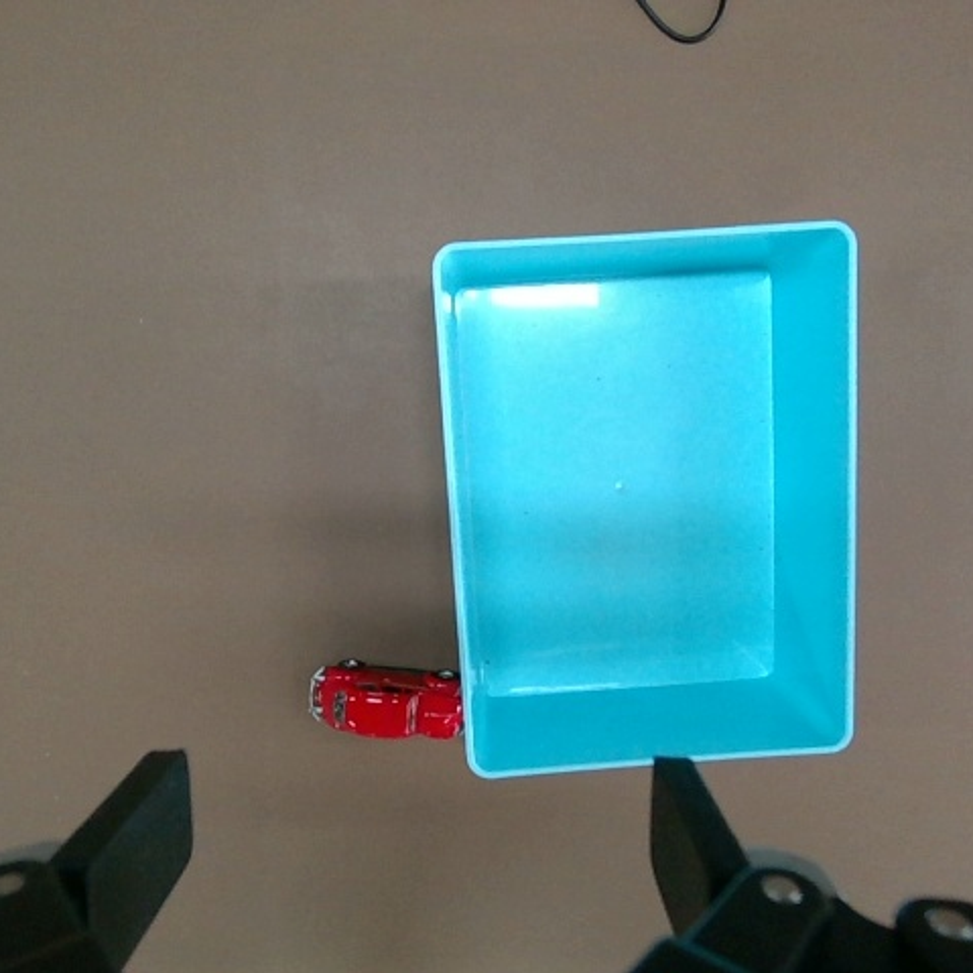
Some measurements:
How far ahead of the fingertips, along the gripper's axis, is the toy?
36.6cm.
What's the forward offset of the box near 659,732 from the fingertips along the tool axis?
33.8cm.
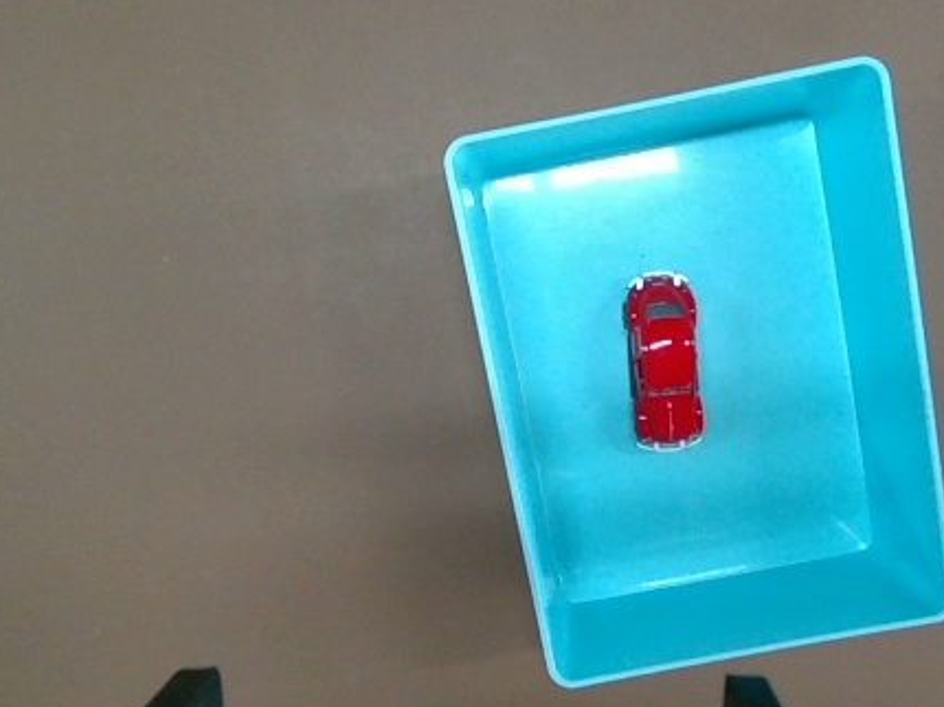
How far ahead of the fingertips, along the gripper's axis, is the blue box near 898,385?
33.9cm.
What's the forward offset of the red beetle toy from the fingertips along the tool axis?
37.2cm.
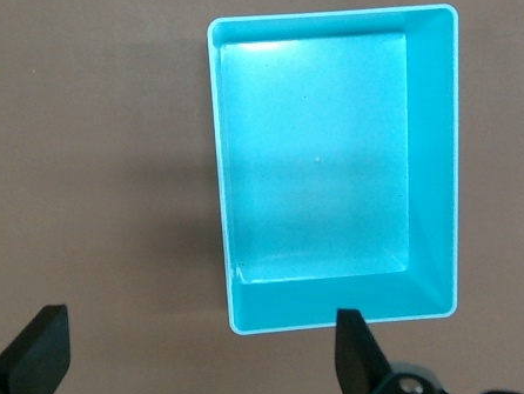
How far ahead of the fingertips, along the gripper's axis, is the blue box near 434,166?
33.4cm.
